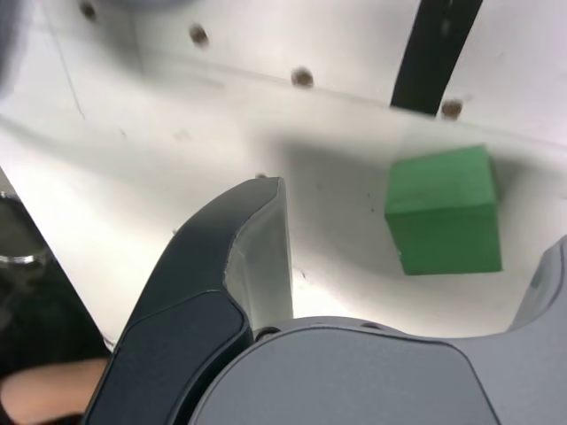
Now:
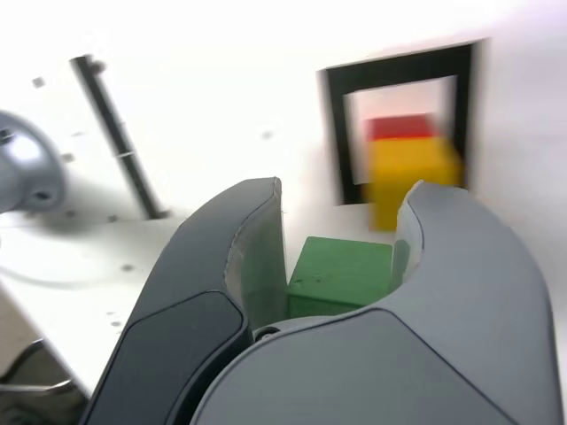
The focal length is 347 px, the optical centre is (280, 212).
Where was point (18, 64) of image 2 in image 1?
out of view
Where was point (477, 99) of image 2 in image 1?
out of view
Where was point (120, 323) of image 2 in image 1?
hidden
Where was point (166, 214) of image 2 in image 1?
[452, 111]
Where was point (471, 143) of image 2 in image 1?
out of view
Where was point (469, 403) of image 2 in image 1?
out of view
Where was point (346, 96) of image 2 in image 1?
out of view
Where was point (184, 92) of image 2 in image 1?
out of view
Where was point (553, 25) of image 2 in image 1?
out of view
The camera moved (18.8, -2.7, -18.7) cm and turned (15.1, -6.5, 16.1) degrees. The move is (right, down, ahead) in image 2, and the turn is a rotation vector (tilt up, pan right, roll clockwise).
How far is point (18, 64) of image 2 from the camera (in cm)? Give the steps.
In image 1: out of view, so can't triangulate
Depth by eye ≈ 28.0 cm
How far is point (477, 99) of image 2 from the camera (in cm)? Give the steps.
In image 1: out of view, so can't triangulate
Depth by eye ≈ 22.0 cm
